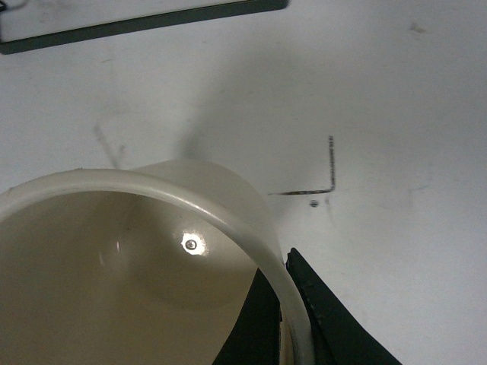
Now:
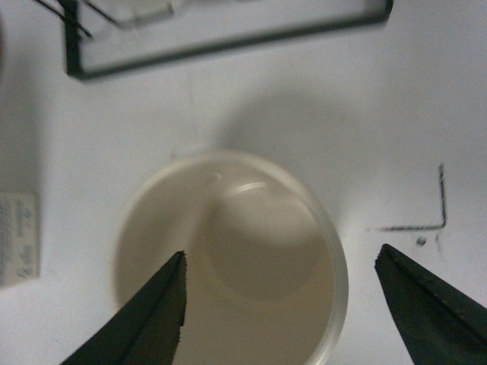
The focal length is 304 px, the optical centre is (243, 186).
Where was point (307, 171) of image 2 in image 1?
[217, 142]
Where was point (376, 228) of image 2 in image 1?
[277, 193]
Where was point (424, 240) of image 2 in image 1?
[316, 203]
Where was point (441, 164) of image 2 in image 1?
[331, 135]
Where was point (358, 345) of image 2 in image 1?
hidden
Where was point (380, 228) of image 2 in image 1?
[280, 193]
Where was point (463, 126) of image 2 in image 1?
[350, 102]
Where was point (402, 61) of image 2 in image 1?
[300, 42]
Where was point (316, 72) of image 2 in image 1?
[225, 50]
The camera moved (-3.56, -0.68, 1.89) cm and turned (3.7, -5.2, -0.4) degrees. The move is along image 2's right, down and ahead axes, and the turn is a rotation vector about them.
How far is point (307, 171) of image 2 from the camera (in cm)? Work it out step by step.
Match in image 1: (217, 142)
Lens distortion: small
Without the rotation = (217, 142) rotated by (-3.7, 5.2, 0.4) degrees = (245, 162)
Disparity in x = 245 - 307 = -62 px
Pixels from centre = 245 - 243 = 2 px
Depth = (focal length · move right - pixels from centre · move ahead) / disparity = (304 · (-3.56) - 2 · 1.89) / (-62) = (-1082.24 - 3.78) / (-62) = -1086.02 / (-62) = 17.5 cm
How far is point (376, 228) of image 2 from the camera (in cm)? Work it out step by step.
Match in image 1: (277, 193)
Lens distortion: small
Without the rotation = (277, 193) rotated by (-3.7, 5.2, 0.4) degrees = (305, 213)
Disparity in x = 305 - 376 = -71 px
Pixels from centre = 305 - 243 = 62 px
Depth = (focal length · move right - pixels from centre · move ahead) / disparity = (304 · (-3.56) - 62 · 1.89) / (-71) = (-1082.24 - 117.18) / (-71) = -1199.42 / (-71) = 16.9 cm
